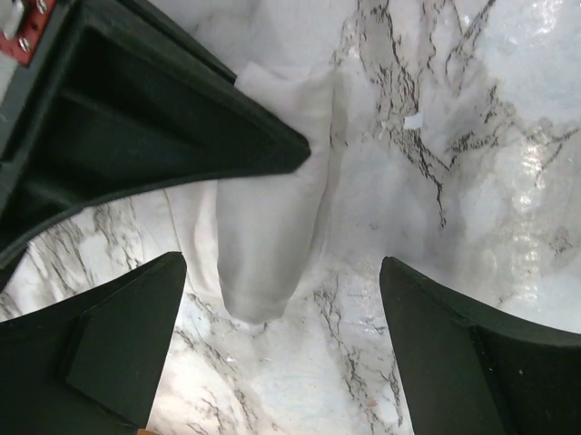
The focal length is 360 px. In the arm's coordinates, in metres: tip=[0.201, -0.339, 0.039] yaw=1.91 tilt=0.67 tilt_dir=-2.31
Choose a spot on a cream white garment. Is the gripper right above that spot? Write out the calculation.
Cream white garment: at (265, 213)
Spot straight below the gripper: (277, 266)
Gap right in the image ≈ -0.003 m
Gap up in the image ≈ 0.023 m
Image right, in the arm's axes = (cos(yaw), sin(yaw)) = (cos(1.91), sin(1.91)) = (-0.333, 0.943)
Image up, in the arm's axes = (-sin(yaw), cos(yaw)) = (-0.943, -0.333)
Move = gap right × image right + gap up × image up = -0.003 × (-0.333, 0.943) + 0.023 × (-0.943, -0.333) = (-0.021, -0.010) m
Goal = tip + move = (0.201, -0.339) + (-0.021, -0.010) = (0.180, -0.349) m
Length of the move = √((-0.021)² + (-0.010)²) = 0.023 m
Lined up (within 0.02 m)? 0.023 ≥ 0.02, so no
